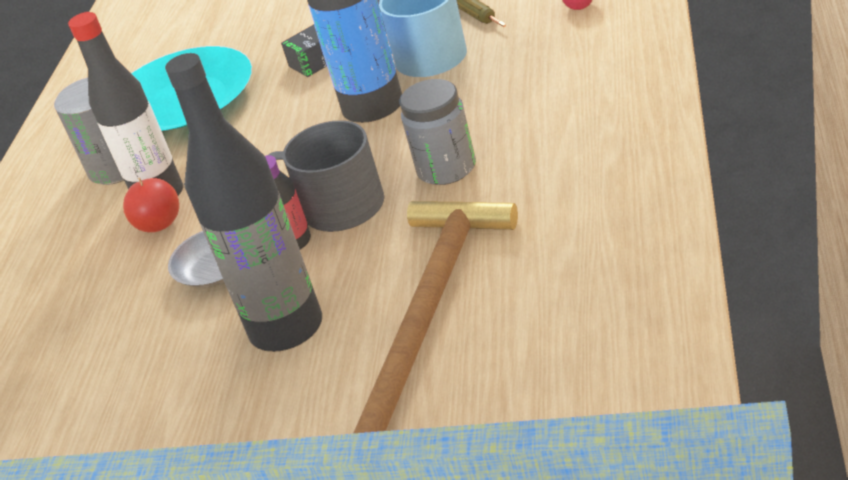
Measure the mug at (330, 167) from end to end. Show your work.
Actual span ≈ 12.0 cm
Edge pixels: (308, 128), (362, 223)
Apparent span = √((362 - 308)² + (223 - 128)²) = 109 px
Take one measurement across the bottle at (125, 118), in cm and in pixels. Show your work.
Actual span ≈ 19.5 cm
Edge pixels: (81, 14), (150, 177)
Apparent span = √((150 - 81)² + (177 - 14)²) = 177 px
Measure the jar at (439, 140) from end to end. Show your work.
Actual span ≈ 11.1 cm
Edge pixels: (424, 80), (450, 183)
Apparent span = √((450 - 424)² + (183 - 80)²) = 106 px
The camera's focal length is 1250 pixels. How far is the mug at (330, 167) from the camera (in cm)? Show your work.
Depth = focal length × actual span / apparent span = 1250 × 12.0 / 109 = 137.6 cm
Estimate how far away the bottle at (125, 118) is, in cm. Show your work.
Depth = focal length × actual span / apparent span = 1250 × 19.5 / 177 = 137.7 cm
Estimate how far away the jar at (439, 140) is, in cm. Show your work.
Depth = focal length × actual span / apparent span = 1250 × 11.1 / 106 = 130.9 cm
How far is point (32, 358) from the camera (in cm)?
126.4
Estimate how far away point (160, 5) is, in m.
1.83
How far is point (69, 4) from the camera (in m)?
4.06
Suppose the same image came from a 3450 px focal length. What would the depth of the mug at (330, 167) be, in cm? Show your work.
Depth = focal length × actual span / apparent span = 3450 × 12.0 / 109 = 379.8 cm
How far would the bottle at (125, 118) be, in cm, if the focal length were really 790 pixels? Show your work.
Depth = focal length × actual span / apparent span = 790 × 19.5 / 177 = 87.0 cm
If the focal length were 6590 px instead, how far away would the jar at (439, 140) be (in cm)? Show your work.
Depth = focal length × actual span / apparent span = 6590 × 11.1 / 106 = 690.1 cm
